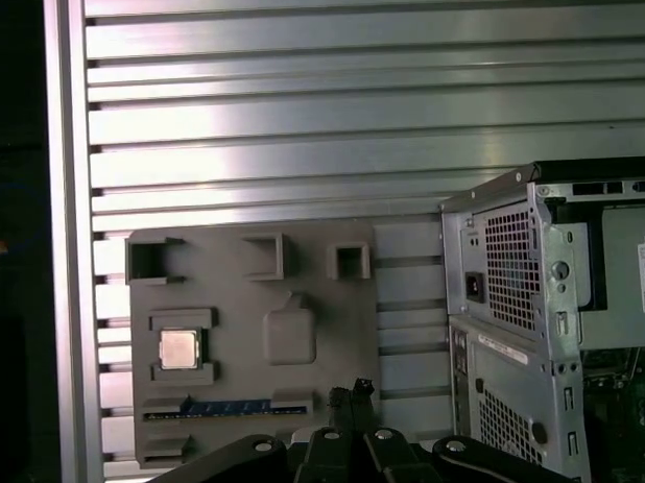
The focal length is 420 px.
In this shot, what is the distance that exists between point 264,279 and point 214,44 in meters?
0.23

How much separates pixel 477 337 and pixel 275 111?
0.857 feet

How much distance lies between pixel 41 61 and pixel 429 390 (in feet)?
4.74

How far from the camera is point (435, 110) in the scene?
0.39 meters

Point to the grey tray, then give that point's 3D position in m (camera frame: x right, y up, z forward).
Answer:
(336, 333), at (0.013, -0.082, 0.370)

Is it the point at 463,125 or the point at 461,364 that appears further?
the point at 463,125

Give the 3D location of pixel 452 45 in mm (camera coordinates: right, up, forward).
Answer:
(122, 185, 388)

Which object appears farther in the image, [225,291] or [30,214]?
[30,214]

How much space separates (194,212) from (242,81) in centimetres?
12.9

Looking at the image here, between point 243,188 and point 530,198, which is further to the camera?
point 243,188

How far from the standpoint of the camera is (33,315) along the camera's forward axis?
120.6 centimetres

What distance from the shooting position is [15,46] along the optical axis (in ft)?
4.06

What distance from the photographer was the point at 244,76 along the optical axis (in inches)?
15.14

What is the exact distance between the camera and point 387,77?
0.39m

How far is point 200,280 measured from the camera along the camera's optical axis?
37.1 centimetres

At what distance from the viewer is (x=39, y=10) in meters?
1.24

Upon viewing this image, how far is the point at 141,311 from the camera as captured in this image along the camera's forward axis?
368mm

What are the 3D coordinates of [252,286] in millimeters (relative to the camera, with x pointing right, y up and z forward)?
(-63, -40, 370)
